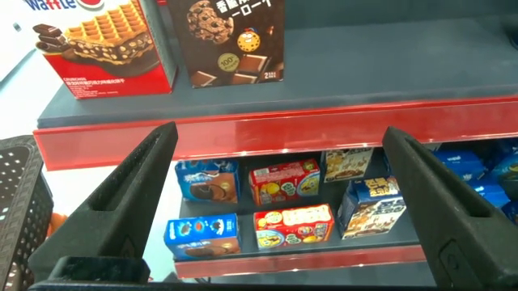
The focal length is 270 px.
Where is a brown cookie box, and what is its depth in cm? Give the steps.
Location: (231, 36)
Endpoints: (179, 44), (283, 44)
Apparent size = 283 − 179 = 104 px
Real size ≈ 8.6 cm
Depth = focal length × real size / apparent size = 270 × 8.6 / 104 = 22.3 cm
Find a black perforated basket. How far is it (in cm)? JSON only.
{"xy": [19, 211], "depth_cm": 23.6}
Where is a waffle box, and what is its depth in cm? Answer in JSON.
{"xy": [106, 44], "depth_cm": 20.9}
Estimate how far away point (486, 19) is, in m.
0.318
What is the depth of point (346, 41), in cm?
29.6
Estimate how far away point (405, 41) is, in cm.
29.0
